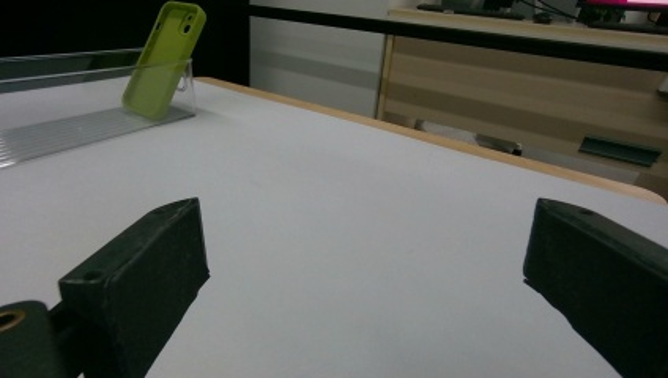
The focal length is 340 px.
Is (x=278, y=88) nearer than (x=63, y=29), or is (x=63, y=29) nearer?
(x=63, y=29)

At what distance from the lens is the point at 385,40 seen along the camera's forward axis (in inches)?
56.17

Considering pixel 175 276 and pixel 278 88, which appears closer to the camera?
pixel 175 276

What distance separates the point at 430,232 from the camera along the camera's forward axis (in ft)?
0.883

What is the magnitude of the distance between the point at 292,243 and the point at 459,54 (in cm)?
130.5

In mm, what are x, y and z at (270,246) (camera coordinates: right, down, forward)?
(-44, 41, 241)

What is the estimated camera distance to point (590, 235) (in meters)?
0.078

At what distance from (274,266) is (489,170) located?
266 mm

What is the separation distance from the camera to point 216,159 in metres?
0.354

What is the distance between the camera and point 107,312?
0.182ft

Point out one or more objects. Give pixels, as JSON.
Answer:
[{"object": "clear ribbed tray", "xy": [71, 125]}, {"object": "green phone case", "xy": [161, 60]}]

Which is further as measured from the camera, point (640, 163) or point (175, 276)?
point (640, 163)

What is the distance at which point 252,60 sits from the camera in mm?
1801

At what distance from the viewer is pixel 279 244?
24.4cm

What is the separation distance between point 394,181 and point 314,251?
0.132 meters

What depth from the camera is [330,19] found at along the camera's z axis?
118.8cm

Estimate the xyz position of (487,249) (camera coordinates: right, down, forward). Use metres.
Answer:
(0.114, 0.045, 0.254)

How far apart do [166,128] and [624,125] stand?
1.383 m
